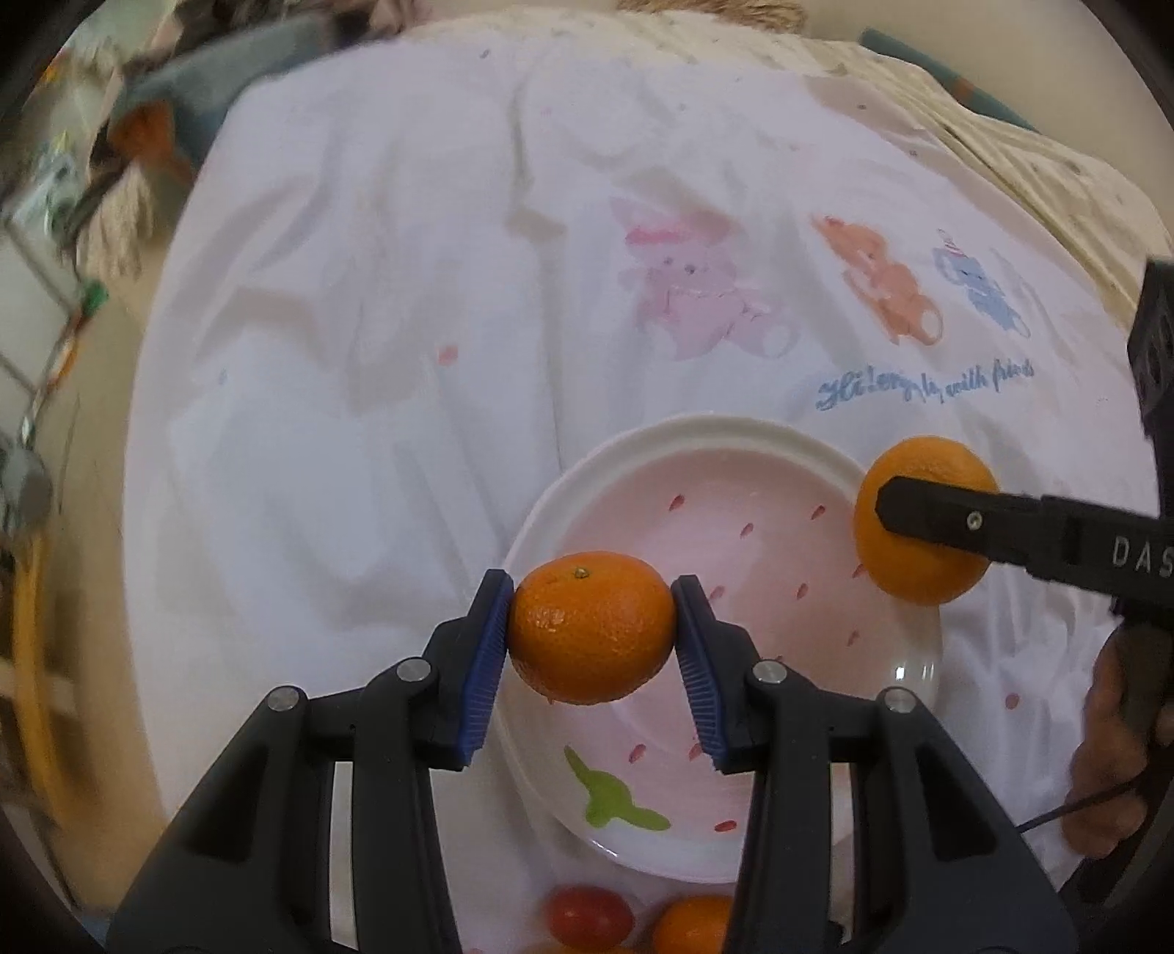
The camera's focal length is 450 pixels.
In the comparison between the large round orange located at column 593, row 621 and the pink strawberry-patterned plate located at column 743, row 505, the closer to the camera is the large round orange.
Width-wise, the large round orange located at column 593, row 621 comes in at 3.8 cm.
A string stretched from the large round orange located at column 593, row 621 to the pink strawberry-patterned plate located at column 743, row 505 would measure 12.9 cm.
